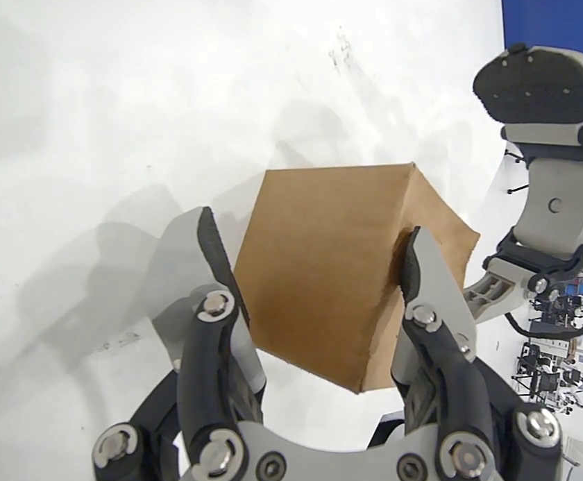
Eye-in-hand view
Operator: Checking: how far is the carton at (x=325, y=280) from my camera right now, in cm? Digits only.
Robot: 12.6
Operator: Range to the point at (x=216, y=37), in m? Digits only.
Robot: 0.139
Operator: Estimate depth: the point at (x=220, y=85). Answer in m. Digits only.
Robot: 0.144
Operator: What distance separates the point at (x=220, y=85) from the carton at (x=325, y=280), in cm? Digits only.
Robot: 9.3
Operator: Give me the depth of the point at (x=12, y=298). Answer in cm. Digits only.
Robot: 10.6
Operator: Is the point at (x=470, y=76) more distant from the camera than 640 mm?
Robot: nope
